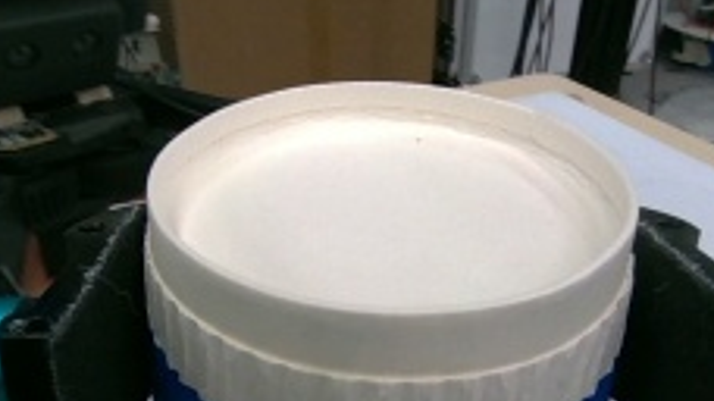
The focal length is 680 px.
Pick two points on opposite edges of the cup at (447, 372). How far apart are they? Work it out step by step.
True size ≈ 5.3 cm
Opposite edges: (161, 372), (609, 372)
Size in pixels = 609 - 161 = 448 px
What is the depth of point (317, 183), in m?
0.091
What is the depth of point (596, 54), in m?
1.339
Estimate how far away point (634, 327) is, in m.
0.094
